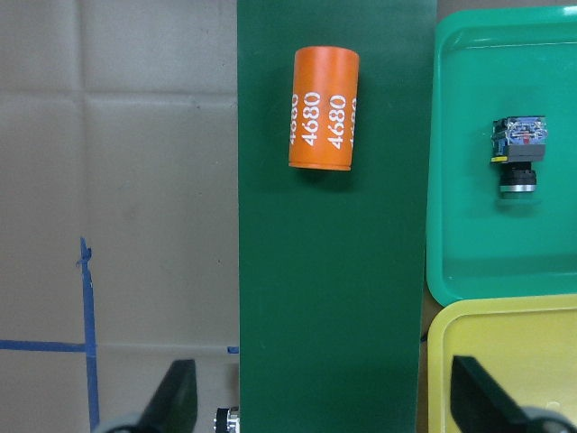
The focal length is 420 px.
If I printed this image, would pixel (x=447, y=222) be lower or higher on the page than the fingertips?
higher
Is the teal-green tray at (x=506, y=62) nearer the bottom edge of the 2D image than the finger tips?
no
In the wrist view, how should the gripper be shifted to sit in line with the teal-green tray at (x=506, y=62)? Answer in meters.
right by 0.184 m / up by 0.178 m
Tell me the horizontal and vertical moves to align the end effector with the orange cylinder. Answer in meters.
right by 0.010 m / up by 0.121 m
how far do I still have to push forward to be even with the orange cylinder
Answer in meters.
0.141 m
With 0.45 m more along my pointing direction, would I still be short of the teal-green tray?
no
